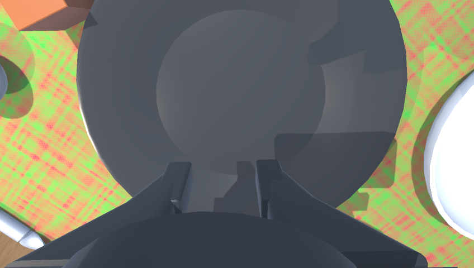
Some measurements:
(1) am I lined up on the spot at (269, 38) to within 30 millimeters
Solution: No.
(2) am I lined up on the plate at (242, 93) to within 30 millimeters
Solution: Yes.
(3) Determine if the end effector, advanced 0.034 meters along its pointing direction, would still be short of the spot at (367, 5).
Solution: Yes.
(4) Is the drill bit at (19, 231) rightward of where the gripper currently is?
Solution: No.
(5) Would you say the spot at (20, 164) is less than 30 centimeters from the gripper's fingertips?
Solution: Yes.
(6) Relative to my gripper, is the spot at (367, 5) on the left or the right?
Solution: Right.
